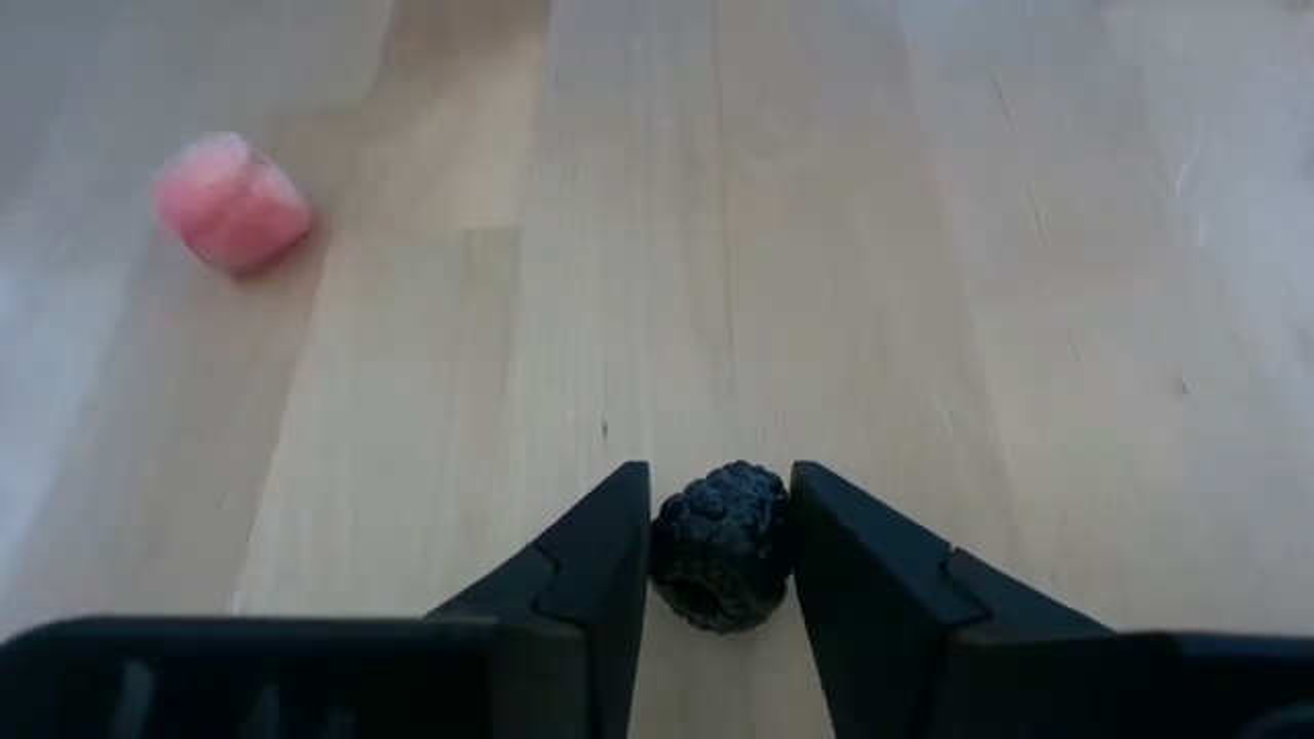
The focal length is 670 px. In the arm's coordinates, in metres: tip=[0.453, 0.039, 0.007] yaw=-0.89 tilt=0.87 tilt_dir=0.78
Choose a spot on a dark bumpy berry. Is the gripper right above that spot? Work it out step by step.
Dark bumpy berry: at (719, 542)
Where the gripper would land: (724, 492)
Offset right in the image ≈ 0.000 m
Offset up in the image ≈ -0.010 m
Image right, in the arm's axes = (cos(yaw), sin(yaw)) = (cos(-0.89), sin(-0.89)) = (0.629, -0.777)
Image up, in the arm's axes = (-sin(yaw), cos(yaw)) = (0.777, 0.629)
Move = offset right × image right + offset up × image up = 0.000 × (0.629, -0.777) + (-0.010) × (0.777, 0.629) = (-0.008, -0.006) m
Goal = tip + move = (0.453, 0.039) + (-0.008, -0.006) = (0.445, 0.033) m
Distance to move = √((-0.008)² + (-0.006)²) = 0.010 m
Lined up (within 0.02 m)? 0.010 < 0.02, so yes
